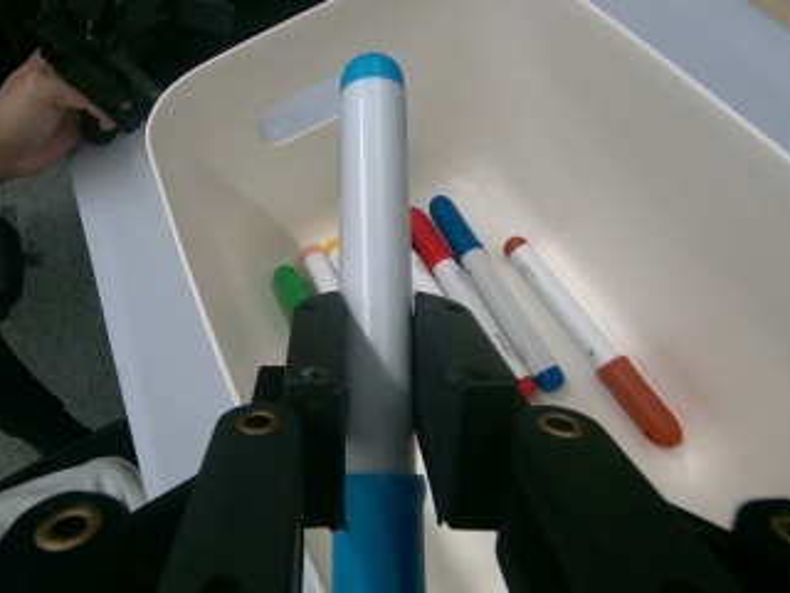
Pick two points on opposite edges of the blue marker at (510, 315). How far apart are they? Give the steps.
Actual size: about 13.0 cm
Endpoints: (437, 199), (557, 389)
Size in pixels = sqrt((557 - 437)^2 + (389 - 199)^2) = 225 px
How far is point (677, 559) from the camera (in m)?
0.047
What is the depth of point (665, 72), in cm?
18.7
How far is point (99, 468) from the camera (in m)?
0.422
